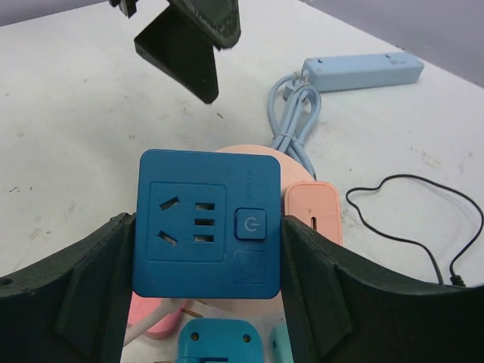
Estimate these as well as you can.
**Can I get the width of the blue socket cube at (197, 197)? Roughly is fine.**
57mm

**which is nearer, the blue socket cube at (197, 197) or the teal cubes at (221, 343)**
The blue socket cube

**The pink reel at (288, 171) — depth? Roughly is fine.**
186mm

